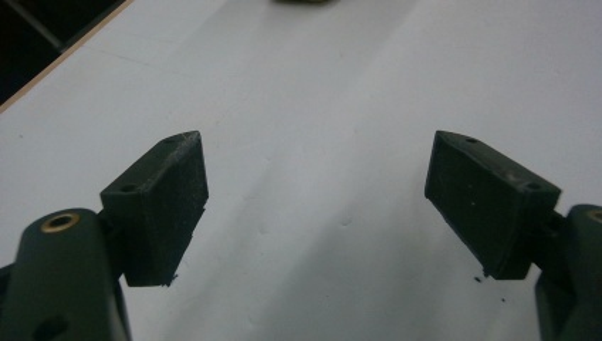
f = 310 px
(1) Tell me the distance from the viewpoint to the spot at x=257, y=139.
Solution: 169mm.
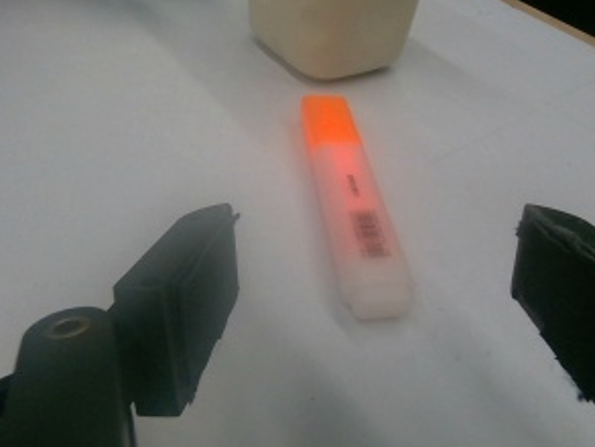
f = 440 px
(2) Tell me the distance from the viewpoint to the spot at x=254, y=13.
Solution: 264mm.
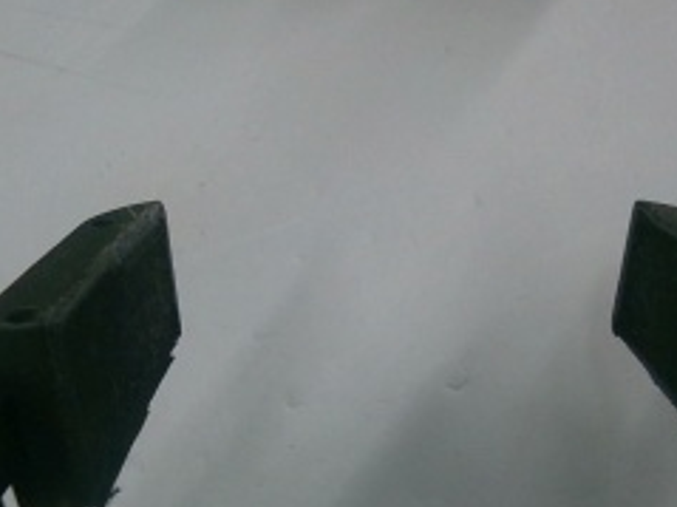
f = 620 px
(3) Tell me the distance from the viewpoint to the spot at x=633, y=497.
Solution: 99mm.
